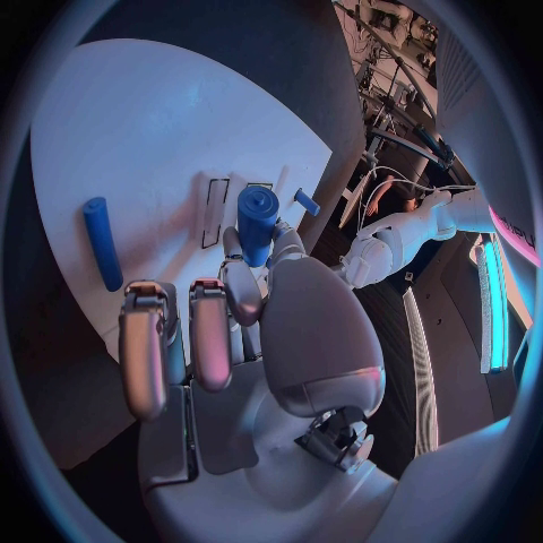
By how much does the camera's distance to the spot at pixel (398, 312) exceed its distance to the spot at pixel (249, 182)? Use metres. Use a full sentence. The difference in camera distance, the spot at pixel (398, 312) minus the spot at pixel (249, 182), is 1.728 m.
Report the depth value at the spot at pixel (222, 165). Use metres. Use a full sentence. Looking through the camera, the spot at pixel (222, 165) is about 0.108 m away.
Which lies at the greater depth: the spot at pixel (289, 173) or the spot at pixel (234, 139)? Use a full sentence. Of the spot at pixel (289, 173) and the spot at pixel (234, 139), the one sitting further away is the spot at pixel (289, 173).
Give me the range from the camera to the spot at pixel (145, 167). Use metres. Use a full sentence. Looking through the camera, the spot at pixel (145, 167) is about 0.064 m away.
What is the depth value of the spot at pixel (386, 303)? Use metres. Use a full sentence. The spot at pixel (386, 303) is at a depth of 1.809 m.
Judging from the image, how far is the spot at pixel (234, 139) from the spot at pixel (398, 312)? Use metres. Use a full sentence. Measured in 3D, the distance from the spot at pixel (234, 139) to the spot at pixel (398, 312) is 2.838 m.
